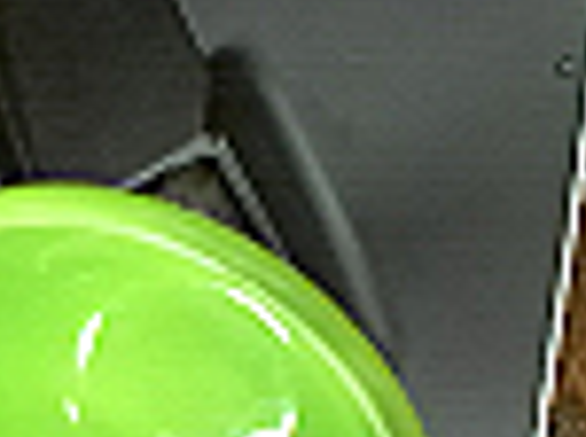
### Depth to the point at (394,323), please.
The depth is 41.1 centimetres.

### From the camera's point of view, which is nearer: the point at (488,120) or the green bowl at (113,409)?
Closer: the green bowl at (113,409)

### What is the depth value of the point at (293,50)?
About 41.8 centimetres.

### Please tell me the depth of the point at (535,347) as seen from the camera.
Somewhere near 39.1 centimetres.

